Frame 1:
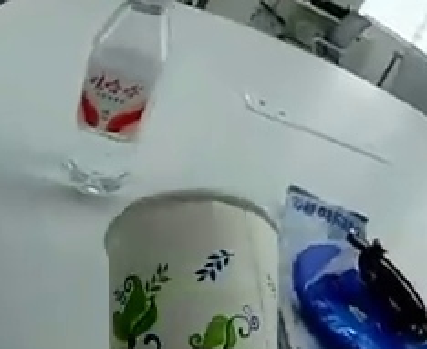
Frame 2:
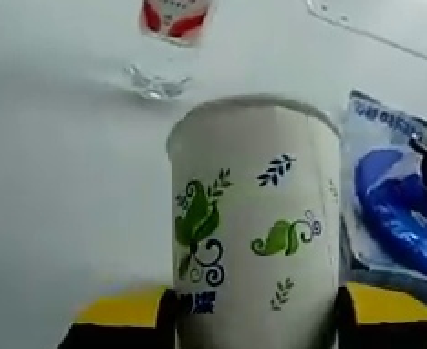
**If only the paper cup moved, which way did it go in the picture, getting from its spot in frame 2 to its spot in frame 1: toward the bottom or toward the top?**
Toward the bottom.

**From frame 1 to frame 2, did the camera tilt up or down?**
Down.

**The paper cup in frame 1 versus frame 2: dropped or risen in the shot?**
Dropped.

